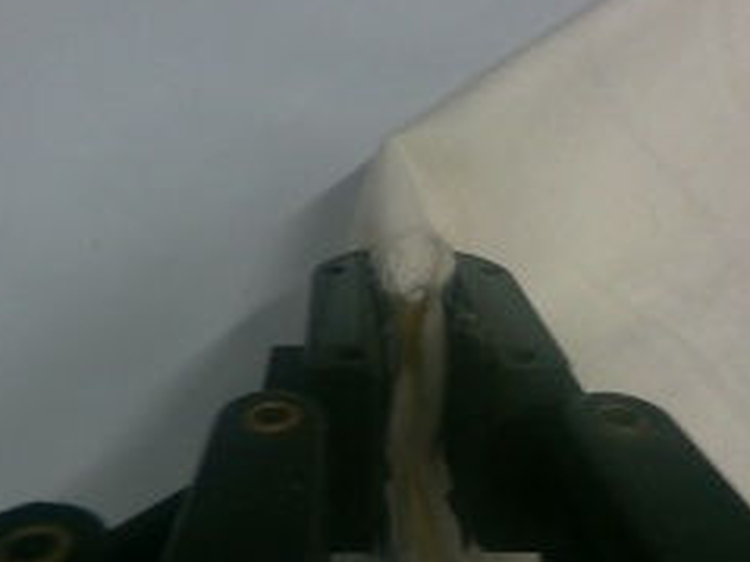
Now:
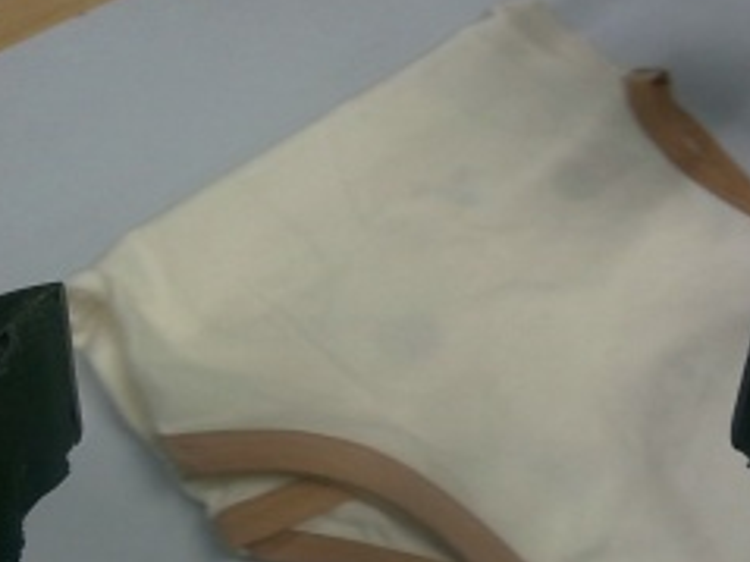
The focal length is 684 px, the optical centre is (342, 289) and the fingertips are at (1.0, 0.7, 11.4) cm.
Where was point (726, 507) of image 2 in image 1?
out of view
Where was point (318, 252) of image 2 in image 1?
[707, 212]
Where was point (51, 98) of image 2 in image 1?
out of view
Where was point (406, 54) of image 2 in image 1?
out of view
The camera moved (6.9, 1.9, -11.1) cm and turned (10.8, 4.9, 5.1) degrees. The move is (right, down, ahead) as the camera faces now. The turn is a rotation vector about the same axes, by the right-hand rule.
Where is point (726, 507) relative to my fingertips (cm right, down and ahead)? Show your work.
Match in image 1: out of view, so can't triangulate
Depth by eye ~ 20.5 cm
Right of the camera = (x - centre x) * depth / focal length = (726 - 342) * 20.5 / 684 = 11.5 cm
Down from the camera = (y - centre y) * depth / focal length = (507 - 289) * 20.5 / 684 = 6.5 cm
From the fingertips = (right, down, depth) - fingertips = (11.5, 6.5, 20.5) - (1.0, 0.7, 11.4) = (10.5, 5.8, 9.1) cm
Is that point where the fingertips would close? no
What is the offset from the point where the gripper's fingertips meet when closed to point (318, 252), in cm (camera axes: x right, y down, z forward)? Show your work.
Match in image 1: (707, 212)
Lens distortion: small
Corrected for the turn = (707, 212) rotated by (-10.8, -4.9, -5.1) degrees = (630, 314)
Disparity in x = 630 - 318 = 312 px
Pixels from centre = 630 - 342 = 288 px
Depth = (focal length * move right - pixels from centre * move ahead) / disparity = (684 * 6.9 - 288 * (-11.1)) / 312 = (4719.6 - (-3196.8)) / 312 = 7916.4 / 312 = 25.4 cm
Right of the camera = (x - centre x) * depth / focal length = (318 - 342) * 25.4 / 684 = -0.9 cm
Down from the camera = (y - centre y) * depth / focal length = (252 - 289) * 25.4 / 684 = -1.4 cm
From the fingertips = (right, down, depth) - fingertips = (-0.9, -1.4, 25.4) - (1.0, 0.7, 11.4) = (-1.9, -2.1, 14.0) cm
Is that point where the fingertips would close? no
